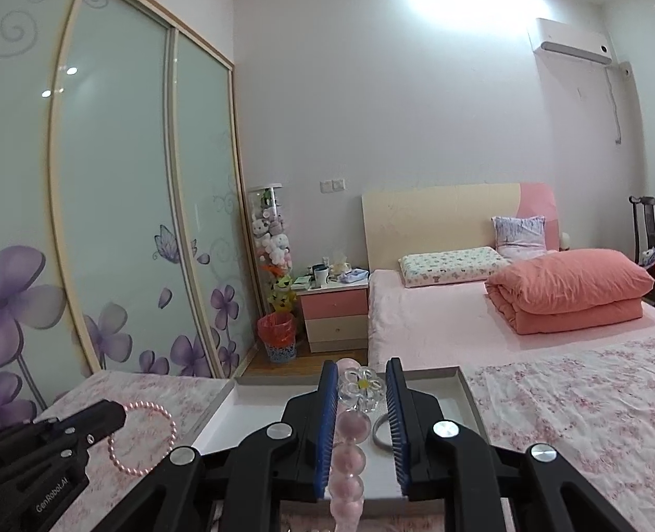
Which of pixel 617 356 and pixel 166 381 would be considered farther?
pixel 166 381

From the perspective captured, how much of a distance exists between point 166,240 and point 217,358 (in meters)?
0.73

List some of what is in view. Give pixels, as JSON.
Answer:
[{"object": "large-bead pink bracelet", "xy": [351, 455]}, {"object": "clear flower charm", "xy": [360, 387]}]

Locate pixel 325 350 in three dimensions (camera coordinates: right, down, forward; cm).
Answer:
(-2.1, 57.4, 214.2)

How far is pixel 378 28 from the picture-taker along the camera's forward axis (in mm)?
1995

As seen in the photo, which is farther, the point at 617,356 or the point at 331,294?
the point at 331,294

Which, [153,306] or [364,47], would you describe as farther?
[364,47]

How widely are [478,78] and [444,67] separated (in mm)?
273

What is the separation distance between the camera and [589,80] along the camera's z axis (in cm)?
174.2

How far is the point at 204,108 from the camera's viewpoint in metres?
1.82

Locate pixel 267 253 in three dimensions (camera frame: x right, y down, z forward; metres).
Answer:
(-0.424, -0.088, 2.239)

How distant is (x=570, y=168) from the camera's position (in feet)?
6.42

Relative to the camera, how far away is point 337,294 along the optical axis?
2.05 metres

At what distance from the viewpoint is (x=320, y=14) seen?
202.9 centimetres

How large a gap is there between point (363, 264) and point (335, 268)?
0.24 metres

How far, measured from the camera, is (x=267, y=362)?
2.10 meters

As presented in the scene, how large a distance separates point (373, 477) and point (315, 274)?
1.94m

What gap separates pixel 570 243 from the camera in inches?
81.11
